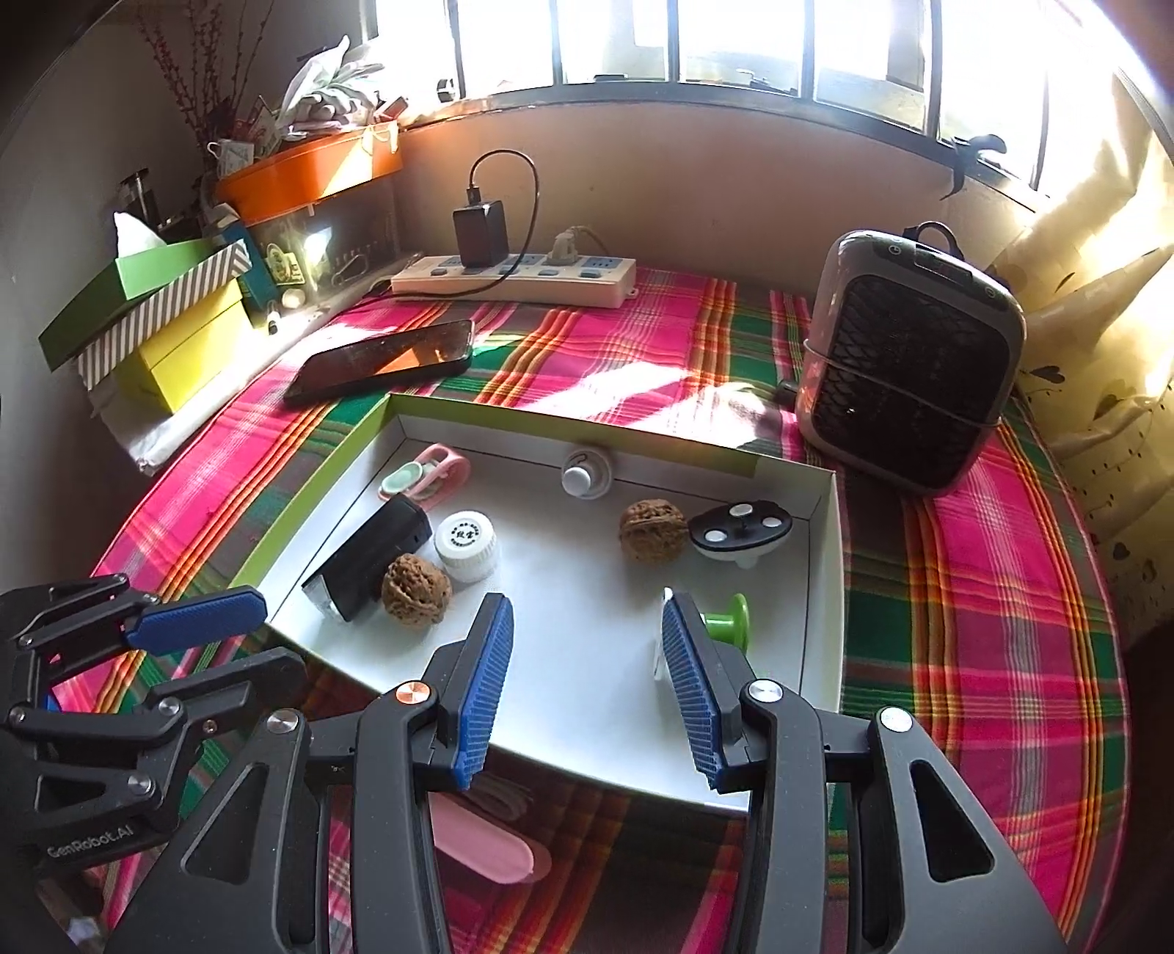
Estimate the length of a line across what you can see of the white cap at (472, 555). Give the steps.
Physical size ~ 3.2 cm
Edge pixels: (453, 513), (483, 580)
Size in pixels = sqrt((483 - 453)**2 + (580 - 513)**2) = 73 px
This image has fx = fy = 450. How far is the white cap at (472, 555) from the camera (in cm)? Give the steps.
Depth = focal length * physical size / size in pixels = 450 * 3.2 / 73 = 19.7 cm
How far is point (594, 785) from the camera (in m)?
0.131
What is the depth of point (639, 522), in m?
0.185
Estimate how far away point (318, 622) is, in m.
0.181
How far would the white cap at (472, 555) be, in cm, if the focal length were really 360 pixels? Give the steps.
Depth = focal length * physical size / size in pixels = 360 * 3.2 / 73 = 15.8 cm
